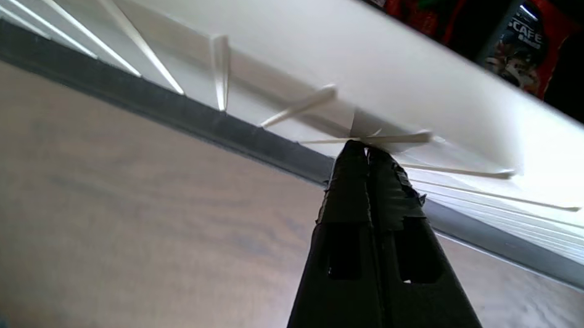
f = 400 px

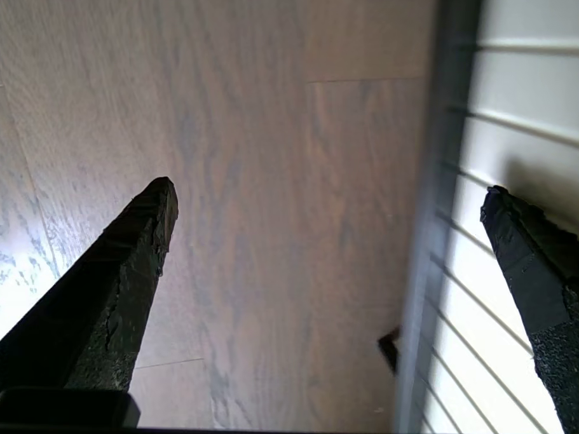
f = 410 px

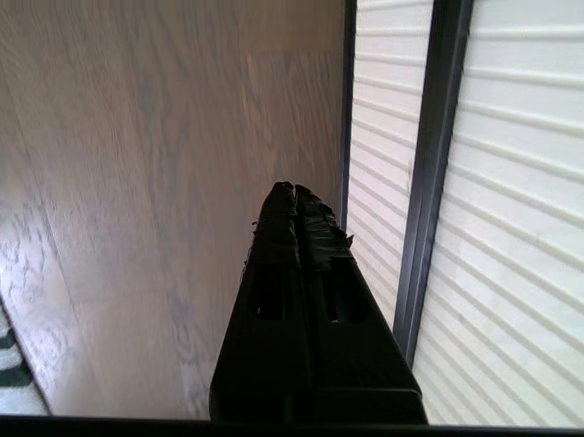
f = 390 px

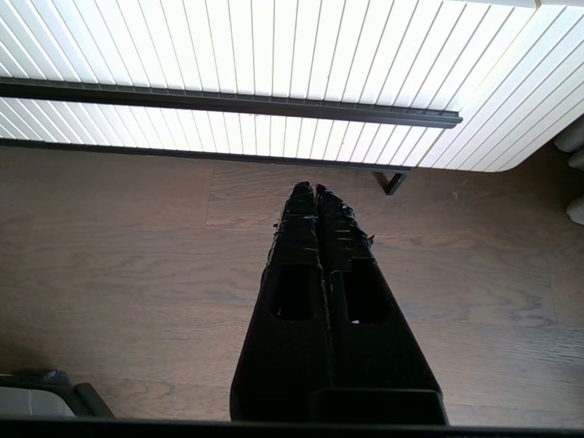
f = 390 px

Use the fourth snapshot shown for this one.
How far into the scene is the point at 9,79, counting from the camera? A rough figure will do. about 441 mm
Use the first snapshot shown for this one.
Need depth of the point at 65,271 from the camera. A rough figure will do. about 460 mm
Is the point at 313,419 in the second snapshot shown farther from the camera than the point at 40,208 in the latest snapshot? nope
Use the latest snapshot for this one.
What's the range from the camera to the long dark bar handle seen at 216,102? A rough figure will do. about 463 mm
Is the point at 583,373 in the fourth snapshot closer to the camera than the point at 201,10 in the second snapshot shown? nope
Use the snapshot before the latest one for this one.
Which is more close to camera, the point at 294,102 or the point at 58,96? the point at 58,96
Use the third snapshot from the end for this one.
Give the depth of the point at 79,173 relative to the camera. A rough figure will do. about 390 mm
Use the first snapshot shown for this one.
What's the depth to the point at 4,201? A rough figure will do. about 450 mm
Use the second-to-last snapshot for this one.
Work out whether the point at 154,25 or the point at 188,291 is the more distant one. the point at 188,291
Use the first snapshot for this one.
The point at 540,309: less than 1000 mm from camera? yep
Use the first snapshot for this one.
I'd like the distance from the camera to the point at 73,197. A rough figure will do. about 460 mm
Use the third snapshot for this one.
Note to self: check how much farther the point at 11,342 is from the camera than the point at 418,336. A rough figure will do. about 174 mm
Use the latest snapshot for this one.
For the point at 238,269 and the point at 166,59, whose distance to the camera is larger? the point at 238,269
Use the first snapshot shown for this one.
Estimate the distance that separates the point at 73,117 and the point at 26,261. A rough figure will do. about 166 mm
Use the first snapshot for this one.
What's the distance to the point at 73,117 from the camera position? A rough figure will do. about 458 mm
